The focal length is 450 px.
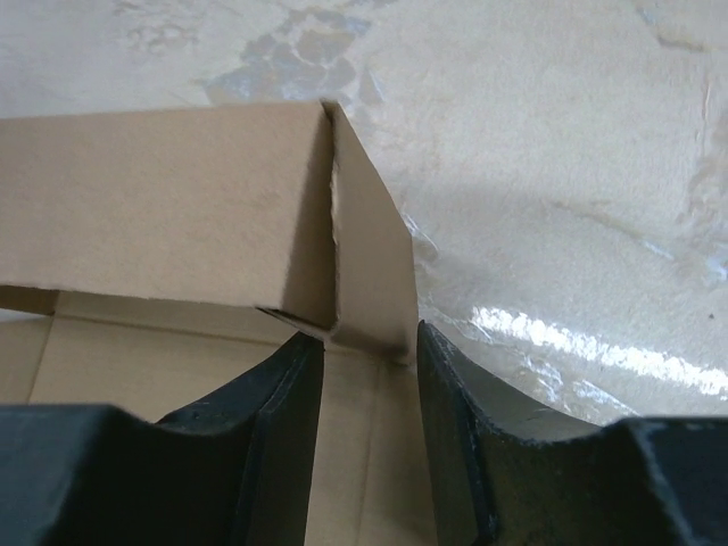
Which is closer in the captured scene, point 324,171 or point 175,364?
point 324,171

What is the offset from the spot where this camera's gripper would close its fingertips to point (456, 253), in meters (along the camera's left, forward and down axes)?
(-0.034, 0.027, -0.028)

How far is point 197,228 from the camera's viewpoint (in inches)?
3.79

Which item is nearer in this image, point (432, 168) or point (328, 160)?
point (328, 160)

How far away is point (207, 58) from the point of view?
23.8cm

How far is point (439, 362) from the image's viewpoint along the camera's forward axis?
0.350 ft

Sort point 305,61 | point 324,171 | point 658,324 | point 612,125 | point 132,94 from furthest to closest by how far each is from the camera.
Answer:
point 132,94 > point 305,61 > point 612,125 > point 658,324 > point 324,171

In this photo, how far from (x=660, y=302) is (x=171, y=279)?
0.505ft

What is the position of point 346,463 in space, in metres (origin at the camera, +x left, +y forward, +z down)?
(0.010, 0.166, 0.068)

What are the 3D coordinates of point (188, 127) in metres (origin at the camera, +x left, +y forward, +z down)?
(0.044, 0.106, -0.036)

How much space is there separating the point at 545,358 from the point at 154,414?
0.162 meters

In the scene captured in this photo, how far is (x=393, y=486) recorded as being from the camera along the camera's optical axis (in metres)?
0.161

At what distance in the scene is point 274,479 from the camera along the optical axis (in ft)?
0.251

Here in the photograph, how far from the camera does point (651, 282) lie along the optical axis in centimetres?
15.5

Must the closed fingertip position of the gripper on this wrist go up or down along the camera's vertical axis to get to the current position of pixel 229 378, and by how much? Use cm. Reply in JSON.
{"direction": "down", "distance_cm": 2.3}

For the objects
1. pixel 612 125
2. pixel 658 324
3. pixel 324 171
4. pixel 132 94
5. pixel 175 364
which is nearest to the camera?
pixel 324 171

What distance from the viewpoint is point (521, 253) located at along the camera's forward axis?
17.0 centimetres

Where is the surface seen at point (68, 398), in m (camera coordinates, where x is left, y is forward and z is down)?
(0.141, 0.204, 0.055)

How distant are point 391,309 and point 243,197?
0.193 feet

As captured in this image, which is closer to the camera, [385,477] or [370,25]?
[385,477]

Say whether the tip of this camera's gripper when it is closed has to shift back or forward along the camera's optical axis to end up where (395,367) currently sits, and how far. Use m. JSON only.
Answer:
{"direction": "forward", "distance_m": 0.021}

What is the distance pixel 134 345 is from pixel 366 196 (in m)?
0.144

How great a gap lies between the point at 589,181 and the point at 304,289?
13.0 cm

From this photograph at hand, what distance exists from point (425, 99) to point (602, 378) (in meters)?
0.134

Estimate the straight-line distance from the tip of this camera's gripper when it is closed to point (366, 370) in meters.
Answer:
0.030

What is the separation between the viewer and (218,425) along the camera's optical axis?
0.067 metres

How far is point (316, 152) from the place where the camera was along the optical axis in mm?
97
